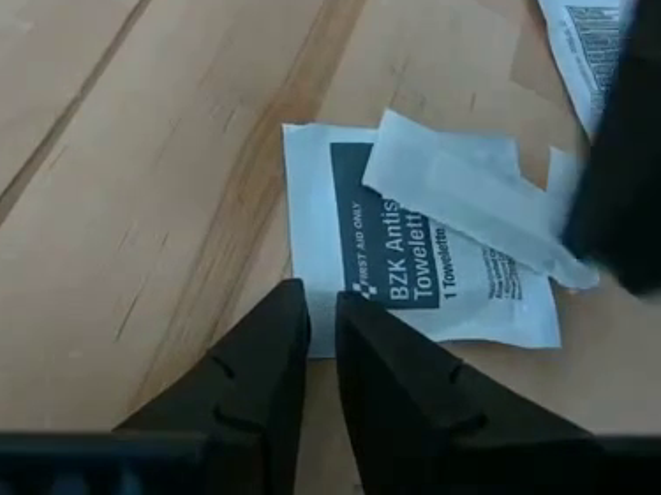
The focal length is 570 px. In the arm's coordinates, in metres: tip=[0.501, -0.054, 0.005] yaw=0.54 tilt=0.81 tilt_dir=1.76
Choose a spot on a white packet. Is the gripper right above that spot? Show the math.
White packet: pixel (496, 208)
Where the gripper would land: (310, 313)
Gap right in the picture ≈ 0.035 m
Gap up in the picture ≈ 0.021 m
Picture right, in the arm's axes = (cos(yaw), sin(yaw)) = (cos(0.54), sin(0.54)) = (0.858, 0.514)
Picture up, in the arm's axes = (-sin(yaw), cos(yaw)) = (-0.514, 0.858)
Move = gap right × picture right + gap up × picture up = 0.035 × (0.858, 0.514) + 0.021 × (-0.514, 0.858) = (0.019, 0.036) m
Target = tip + move = (0.501, -0.054) + (0.019, 0.036) = (0.520, -0.018) m
Length of the move = √(0.019² + 0.036²) = 0.041 m
Lined up (within 0.02 m)? 0.041 ≥ 0.02, so no
